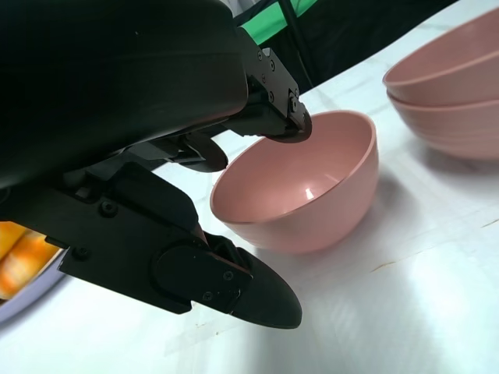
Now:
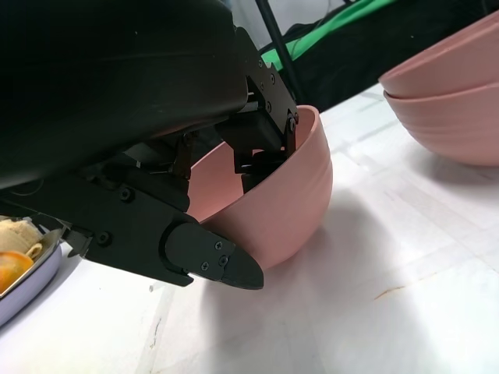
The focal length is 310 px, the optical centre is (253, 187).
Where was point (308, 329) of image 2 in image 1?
[320, 293]
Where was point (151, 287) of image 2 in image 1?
hidden
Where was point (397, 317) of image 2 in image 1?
[387, 286]
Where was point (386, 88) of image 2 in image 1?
[389, 91]
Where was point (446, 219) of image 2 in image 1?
[433, 205]
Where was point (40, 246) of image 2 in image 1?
hidden
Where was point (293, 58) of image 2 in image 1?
[298, 14]
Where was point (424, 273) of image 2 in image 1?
[411, 251]
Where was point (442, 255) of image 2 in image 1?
[426, 238]
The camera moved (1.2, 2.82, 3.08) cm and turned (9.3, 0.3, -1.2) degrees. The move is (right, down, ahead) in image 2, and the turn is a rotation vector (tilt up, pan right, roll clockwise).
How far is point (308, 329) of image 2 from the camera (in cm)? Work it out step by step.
Match in image 1: (320, 293)
Lens distortion: small
With the camera's turn undone = (320, 293) rotated by (-9.3, -0.3, 1.2) degrees = (320, 354)
Parallax in y = 354 - 329 = 25 px
Pixels from centre = 354 - 187 = 167 px
Depth = (focal length * move down - pixels from centre * move ahead) / parallax = (310 * 2.82 - 167 * 3.08) / 25 = (874.2 - 514.36) / 25 = 359.84 / 25 = 14.4 cm
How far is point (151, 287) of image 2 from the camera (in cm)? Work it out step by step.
Match in image 1: hidden, so can't triangulate
Estimated depth: about 24.6 cm
